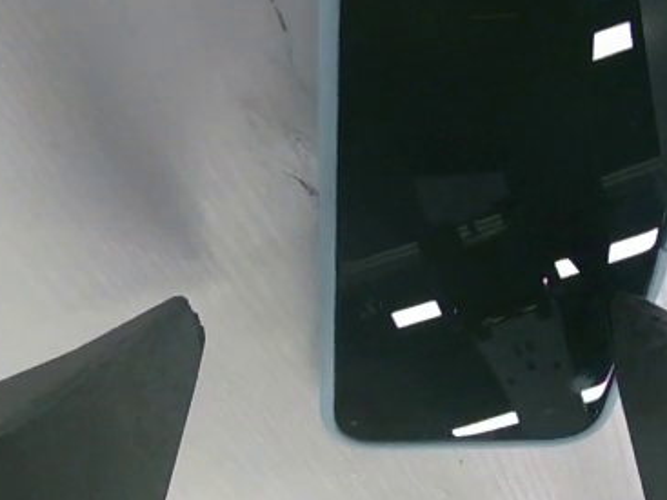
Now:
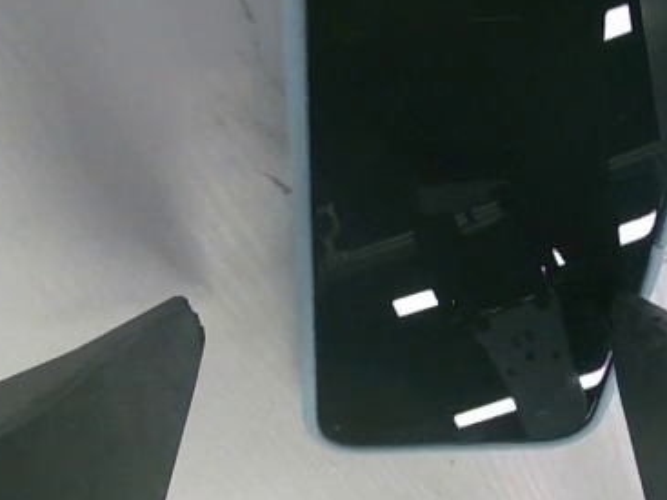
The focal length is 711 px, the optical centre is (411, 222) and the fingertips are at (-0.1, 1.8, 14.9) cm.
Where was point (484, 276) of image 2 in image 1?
[486, 286]
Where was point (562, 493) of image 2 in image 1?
[566, 493]
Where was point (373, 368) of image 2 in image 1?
[387, 366]
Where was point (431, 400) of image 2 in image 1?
[440, 399]
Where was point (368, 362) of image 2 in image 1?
[384, 359]
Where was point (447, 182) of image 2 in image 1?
[452, 194]
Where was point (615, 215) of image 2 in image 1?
[613, 231]
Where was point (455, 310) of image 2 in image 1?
[457, 319]
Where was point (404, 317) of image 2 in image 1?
[404, 328]
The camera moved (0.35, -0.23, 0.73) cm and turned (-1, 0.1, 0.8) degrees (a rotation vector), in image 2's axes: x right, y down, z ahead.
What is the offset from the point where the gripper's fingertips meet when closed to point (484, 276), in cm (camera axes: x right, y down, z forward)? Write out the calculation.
Match in image 1: (486, 286)
Lens distortion: small
With the camera's turn undone = (486, 286) rotated by (1, -0.1, -0.8) degrees = (485, 272)
Shift in y = 272 - 276 = -4 px, too small to triangulate
Estimated depth ≈ 14.8 cm
Right of the camera = (x - centre x) × depth / focal length = (484 - 411) × 14.8 / 711 = 1.5 cm
Down from the camera = (y - centre y) × depth / focal length = (276 - 222) × 14.8 / 711 = 1.1 cm
From the fingertips = (right, down, depth) - fingertips = (1.5, 1.1, 14.8) - (-0.1, 1.8, 14.9) = (1.6, -0.7, -0.1) cm
Would closing now pinch that exact spot? yes
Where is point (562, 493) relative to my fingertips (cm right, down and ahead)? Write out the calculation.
Match in image 1: (566, 493)
Lens distortion: small
With the camera's turn undone = (566, 493) rotated by (1, -0.1, -0.8) degrees = (567, 477)
Shift in y = 477 - 493 = -16 px
Pixels from centre = 477 - 222 = 255 px
Depth = (focal length × move down - pixels from centre × move ahead) / shift = (711 × (-0.23) - 255 × 0.73) / (-16) = (-163.53 - 186.15) / (-16) = -349.68 / (-16) = 21.9 cm
Right of the camera = (x - centre x) × depth / focal length = (562 - 411) × 21.9 / 711 = 4.7 cm
Down from the camera = (y - centre y) × depth / focal length = (493 - 222) × 21.9 / 711 = 8.3 cm
From the fingertips = (right, down, depth) - fingertips = (4.7, 8.3, 21.9) - (-0.1, 1.8, 14.9) = (4.8, 6.5, 7.0) cm
Would closing now pinch that exact spot? no
